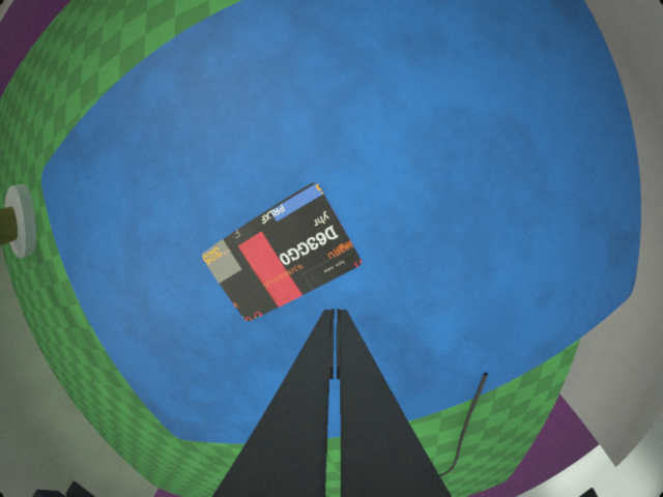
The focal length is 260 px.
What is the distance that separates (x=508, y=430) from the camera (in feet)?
0.648

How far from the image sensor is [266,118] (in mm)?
126

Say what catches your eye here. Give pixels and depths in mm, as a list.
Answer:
- card [282,254]: 146 mm

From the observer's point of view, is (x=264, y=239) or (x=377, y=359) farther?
(x=377, y=359)

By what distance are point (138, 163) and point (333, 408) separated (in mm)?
235

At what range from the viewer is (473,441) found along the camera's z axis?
0.200m

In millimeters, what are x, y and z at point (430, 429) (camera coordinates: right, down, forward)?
(95, 173, 189)

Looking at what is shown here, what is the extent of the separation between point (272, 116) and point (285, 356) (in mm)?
154

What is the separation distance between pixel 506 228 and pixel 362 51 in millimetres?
139

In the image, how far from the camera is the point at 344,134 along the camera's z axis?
0.128 meters

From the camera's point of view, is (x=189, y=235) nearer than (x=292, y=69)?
No

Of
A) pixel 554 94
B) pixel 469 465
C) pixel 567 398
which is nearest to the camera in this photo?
pixel 554 94

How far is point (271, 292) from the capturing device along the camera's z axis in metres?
0.152

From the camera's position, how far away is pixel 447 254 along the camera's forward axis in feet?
0.470

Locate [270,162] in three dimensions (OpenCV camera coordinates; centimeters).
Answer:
(-3.3, -4.8, 13.3)

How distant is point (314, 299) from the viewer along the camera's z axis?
153 millimetres

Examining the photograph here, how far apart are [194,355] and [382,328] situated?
0.147 metres

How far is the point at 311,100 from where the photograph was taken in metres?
0.123
